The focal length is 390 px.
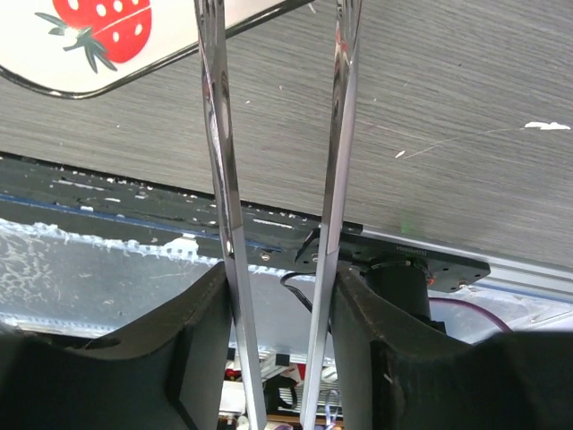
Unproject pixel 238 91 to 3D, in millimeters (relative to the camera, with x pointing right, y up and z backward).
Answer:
(-29, 74, -232)

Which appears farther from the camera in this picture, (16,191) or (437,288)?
(437,288)

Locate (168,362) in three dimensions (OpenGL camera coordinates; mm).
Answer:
(-20, -25, -66)

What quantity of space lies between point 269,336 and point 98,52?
0.573 m

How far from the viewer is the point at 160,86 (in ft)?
0.761

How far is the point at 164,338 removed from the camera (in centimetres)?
7.4

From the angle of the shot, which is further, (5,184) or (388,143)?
(5,184)

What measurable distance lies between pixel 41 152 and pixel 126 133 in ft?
0.255

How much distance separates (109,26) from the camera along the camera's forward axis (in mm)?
194

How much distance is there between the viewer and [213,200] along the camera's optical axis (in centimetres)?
33.4

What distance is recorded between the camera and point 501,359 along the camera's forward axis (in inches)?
1.39

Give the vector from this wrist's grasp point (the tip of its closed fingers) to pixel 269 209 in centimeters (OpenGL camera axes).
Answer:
(-1.2, 2.5, -19.5)

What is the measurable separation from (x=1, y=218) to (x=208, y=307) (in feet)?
1.220

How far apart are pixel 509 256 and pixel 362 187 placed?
0.669ft

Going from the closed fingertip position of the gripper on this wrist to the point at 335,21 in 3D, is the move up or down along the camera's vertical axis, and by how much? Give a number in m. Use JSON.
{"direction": "up", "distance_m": 0.116}

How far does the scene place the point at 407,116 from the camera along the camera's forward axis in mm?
243

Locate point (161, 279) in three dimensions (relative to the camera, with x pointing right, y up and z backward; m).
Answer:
(-0.156, -0.081, -0.483)

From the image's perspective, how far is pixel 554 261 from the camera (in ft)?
1.314

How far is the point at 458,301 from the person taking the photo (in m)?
0.495

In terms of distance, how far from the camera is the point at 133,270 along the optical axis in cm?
46.2

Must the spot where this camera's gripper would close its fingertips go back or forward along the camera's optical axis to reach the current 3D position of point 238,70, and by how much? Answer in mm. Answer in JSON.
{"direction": "forward", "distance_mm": 70}

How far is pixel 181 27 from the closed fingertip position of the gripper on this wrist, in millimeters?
127

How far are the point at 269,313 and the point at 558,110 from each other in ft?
1.454

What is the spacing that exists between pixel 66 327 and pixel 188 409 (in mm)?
752

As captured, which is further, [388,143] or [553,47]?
[388,143]

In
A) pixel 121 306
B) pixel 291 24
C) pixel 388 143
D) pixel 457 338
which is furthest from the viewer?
pixel 457 338

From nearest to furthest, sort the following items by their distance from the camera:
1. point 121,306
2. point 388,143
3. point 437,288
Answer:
point 388,143 → point 437,288 → point 121,306
